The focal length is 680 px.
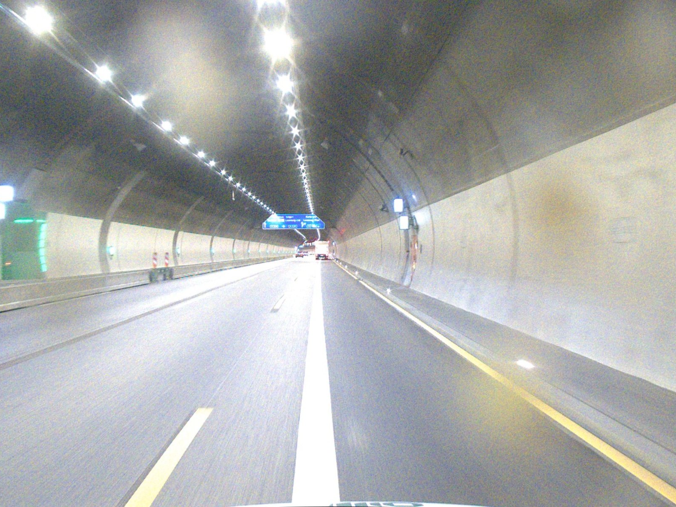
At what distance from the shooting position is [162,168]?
42.5m

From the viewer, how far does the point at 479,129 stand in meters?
14.8

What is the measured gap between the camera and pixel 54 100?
2425 cm

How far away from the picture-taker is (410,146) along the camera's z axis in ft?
72.0

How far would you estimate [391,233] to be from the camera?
38.1m

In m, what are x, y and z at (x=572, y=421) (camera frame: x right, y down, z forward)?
(2.19, 1.49, 6.39)

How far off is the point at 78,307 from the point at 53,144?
40.7 ft

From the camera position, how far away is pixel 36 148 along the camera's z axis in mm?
26520

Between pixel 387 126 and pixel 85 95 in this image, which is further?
pixel 85 95

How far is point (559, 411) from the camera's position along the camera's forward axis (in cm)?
673

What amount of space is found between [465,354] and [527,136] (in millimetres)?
4121

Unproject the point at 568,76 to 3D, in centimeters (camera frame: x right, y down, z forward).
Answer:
(328, -240, 969)

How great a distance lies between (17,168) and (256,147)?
2116 cm

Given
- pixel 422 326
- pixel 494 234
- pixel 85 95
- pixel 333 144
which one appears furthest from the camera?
pixel 333 144

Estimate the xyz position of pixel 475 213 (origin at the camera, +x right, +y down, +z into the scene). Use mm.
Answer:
(3534, -993, 17560)

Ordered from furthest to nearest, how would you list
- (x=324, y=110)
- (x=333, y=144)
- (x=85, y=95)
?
(x=333, y=144) → (x=324, y=110) → (x=85, y=95)

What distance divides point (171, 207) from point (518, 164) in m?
43.5

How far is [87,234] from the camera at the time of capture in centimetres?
3738

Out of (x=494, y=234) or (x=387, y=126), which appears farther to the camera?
(x=387, y=126)

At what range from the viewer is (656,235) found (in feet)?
27.2

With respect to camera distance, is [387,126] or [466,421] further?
[387,126]

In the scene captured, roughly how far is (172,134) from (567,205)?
2901 centimetres

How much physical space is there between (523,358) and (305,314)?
8063mm
